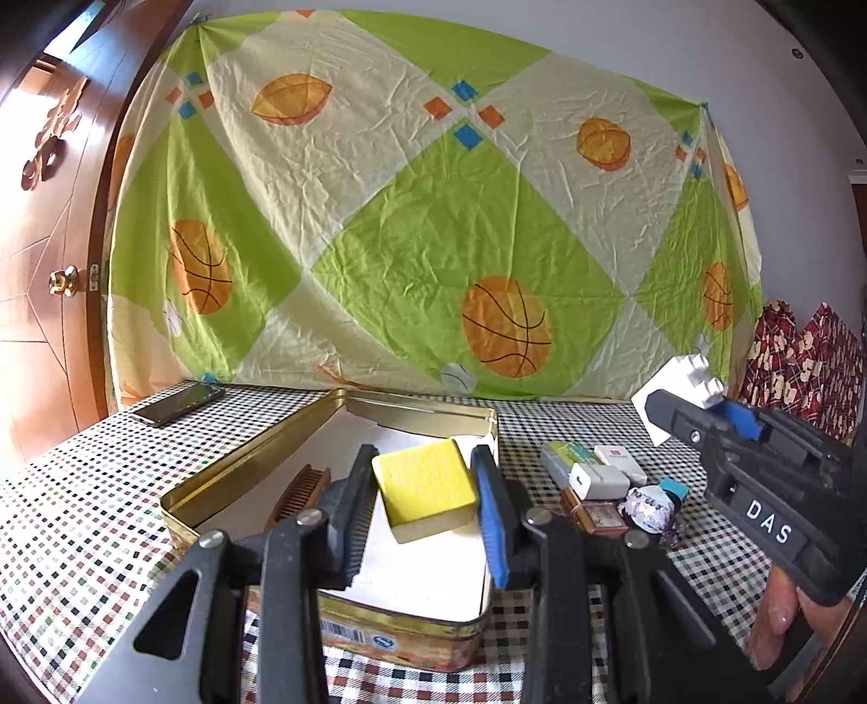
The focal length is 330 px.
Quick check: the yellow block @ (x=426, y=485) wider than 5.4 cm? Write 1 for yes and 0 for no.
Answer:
0
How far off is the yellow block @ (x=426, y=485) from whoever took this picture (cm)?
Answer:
9.8 cm, roughly.
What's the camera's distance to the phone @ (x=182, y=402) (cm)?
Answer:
Its depth is about 39.9 cm.
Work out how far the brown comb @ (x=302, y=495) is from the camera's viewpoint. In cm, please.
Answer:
That's 23.0 cm.
